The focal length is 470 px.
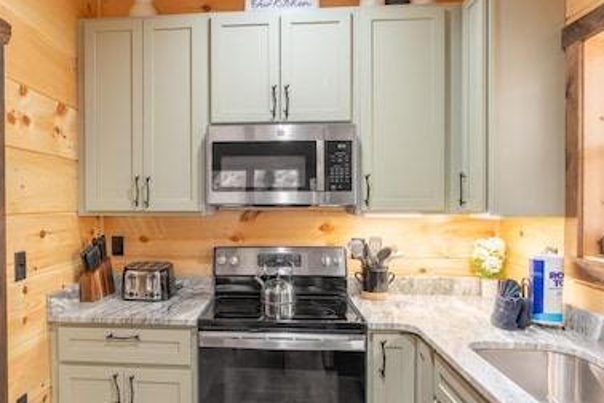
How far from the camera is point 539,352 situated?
186 centimetres

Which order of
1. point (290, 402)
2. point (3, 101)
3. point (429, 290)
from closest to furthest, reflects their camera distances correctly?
point (3, 101) < point (290, 402) < point (429, 290)

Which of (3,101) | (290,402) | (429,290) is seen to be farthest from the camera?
(429,290)

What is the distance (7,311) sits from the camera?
1665 mm

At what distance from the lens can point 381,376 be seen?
210 centimetres

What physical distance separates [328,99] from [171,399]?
1.58m

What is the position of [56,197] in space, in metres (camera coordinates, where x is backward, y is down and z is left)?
(-2.10, -0.02, 1.16)

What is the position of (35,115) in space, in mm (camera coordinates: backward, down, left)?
(-1913, -371, 1153)

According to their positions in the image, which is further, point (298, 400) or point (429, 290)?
point (429, 290)

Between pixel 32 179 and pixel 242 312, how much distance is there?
1108mm

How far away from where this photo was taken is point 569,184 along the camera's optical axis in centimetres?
214

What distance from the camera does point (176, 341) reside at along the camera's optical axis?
2.03m

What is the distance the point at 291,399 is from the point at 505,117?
4.96 feet

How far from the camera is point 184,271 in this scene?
8.65ft

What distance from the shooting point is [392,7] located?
2.39m

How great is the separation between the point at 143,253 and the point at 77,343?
705 millimetres

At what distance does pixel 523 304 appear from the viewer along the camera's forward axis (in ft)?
6.59

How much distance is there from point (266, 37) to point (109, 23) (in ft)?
2.66

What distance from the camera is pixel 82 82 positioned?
7.60 ft

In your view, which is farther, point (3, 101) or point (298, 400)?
point (298, 400)

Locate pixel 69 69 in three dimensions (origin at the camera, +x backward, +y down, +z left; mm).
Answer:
(-2242, -661, 1168)

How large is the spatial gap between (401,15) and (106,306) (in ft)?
6.55

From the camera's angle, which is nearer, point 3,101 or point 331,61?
point 3,101
